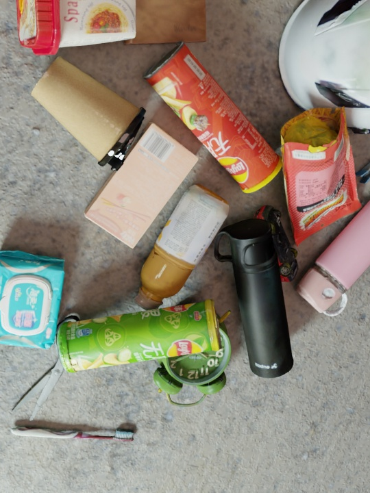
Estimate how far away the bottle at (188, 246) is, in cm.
88.2
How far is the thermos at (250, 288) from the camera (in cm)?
92.0
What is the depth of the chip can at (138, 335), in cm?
86.0
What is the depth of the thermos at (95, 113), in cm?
79.6
